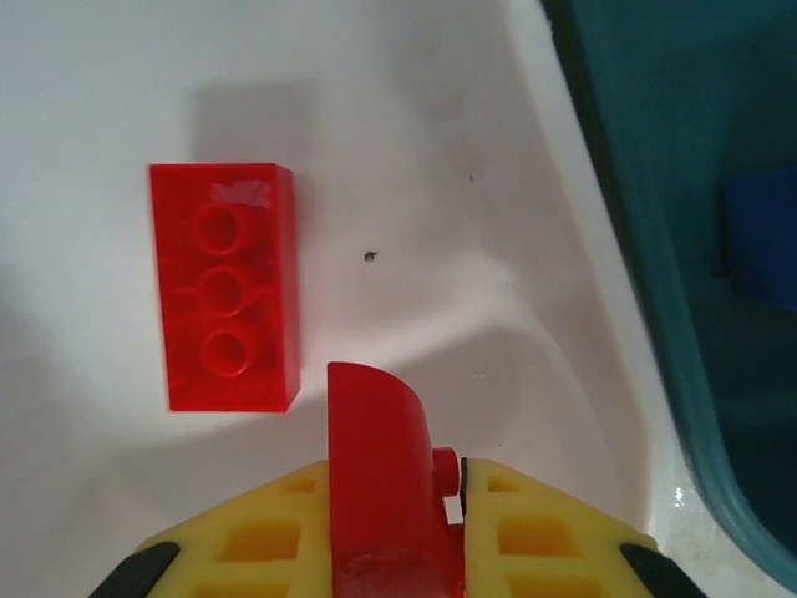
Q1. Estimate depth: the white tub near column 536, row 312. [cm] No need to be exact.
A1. 14 cm

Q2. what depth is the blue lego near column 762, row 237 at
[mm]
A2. 121 mm

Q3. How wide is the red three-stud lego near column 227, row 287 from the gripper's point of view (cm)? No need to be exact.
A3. 4 cm

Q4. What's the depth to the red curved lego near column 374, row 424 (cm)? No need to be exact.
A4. 8 cm

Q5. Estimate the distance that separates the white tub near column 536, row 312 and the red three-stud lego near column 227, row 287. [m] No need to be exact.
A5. 0.09 m

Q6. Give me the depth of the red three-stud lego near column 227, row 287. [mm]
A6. 124 mm

